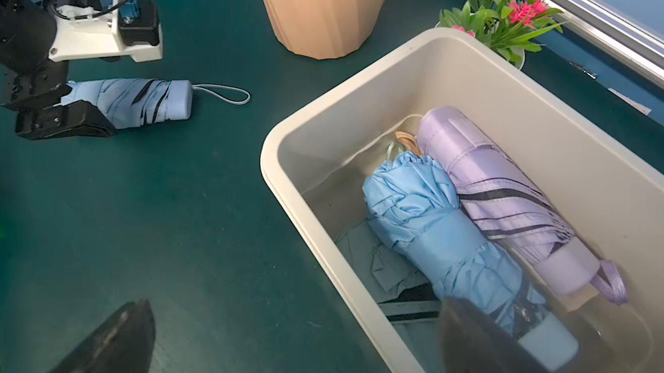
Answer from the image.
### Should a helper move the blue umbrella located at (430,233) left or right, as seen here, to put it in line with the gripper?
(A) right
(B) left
B

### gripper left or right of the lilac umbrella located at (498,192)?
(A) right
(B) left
B

